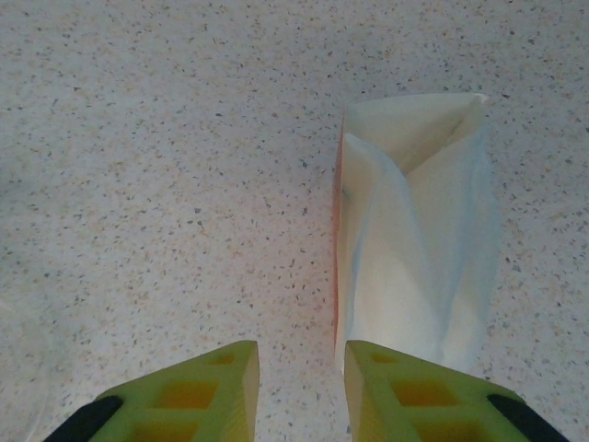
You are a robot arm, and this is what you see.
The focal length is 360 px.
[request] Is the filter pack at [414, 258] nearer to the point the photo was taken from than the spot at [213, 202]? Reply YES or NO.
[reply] YES
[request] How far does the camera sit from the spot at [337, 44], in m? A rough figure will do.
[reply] The depth is 0.26 m.
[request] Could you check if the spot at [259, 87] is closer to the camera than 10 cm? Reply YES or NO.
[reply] NO
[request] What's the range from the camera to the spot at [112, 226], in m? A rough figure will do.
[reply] It's roughly 0.24 m from the lens.
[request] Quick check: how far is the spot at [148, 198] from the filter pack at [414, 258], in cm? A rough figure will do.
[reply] They're about 19 cm apart.
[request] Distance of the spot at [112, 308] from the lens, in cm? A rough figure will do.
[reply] 23 cm from the camera.
